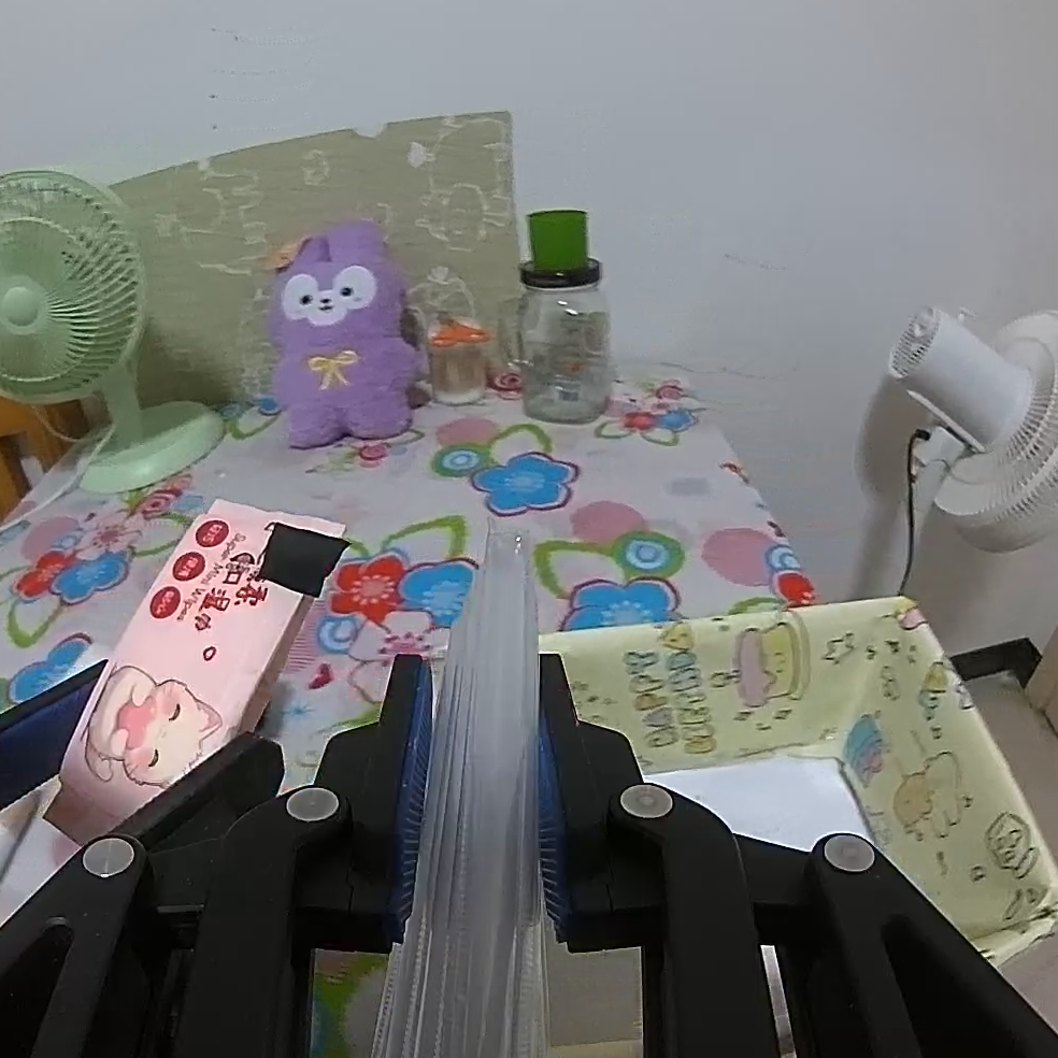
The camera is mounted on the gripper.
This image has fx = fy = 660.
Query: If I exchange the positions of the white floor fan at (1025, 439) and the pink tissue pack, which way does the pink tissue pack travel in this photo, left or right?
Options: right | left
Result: right
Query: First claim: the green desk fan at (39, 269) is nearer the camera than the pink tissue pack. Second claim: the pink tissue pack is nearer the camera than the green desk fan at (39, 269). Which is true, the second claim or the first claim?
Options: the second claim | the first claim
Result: the second claim
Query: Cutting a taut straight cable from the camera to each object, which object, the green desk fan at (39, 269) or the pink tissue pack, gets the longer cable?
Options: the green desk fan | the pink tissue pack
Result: the green desk fan
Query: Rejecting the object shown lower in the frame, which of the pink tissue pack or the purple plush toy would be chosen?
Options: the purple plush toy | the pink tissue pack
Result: the purple plush toy
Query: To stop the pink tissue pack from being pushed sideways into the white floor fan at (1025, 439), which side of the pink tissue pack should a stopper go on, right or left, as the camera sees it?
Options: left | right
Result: right
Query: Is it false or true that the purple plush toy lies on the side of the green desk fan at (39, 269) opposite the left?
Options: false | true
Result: true
